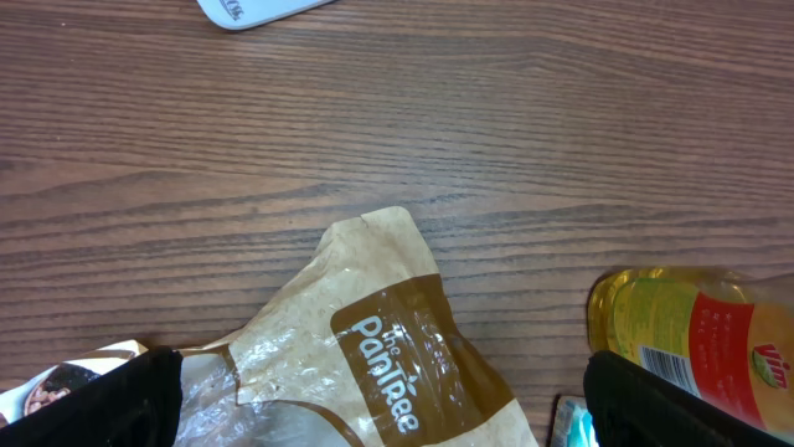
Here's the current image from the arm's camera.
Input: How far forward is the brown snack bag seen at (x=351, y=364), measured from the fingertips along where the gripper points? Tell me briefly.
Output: I'd say 6.4 cm.
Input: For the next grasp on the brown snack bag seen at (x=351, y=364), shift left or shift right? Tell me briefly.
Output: Going by the photo, left.
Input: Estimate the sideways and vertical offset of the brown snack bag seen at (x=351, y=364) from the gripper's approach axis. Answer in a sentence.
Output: Move the gripper 1.9 cm to the left and 6.0 cm down.
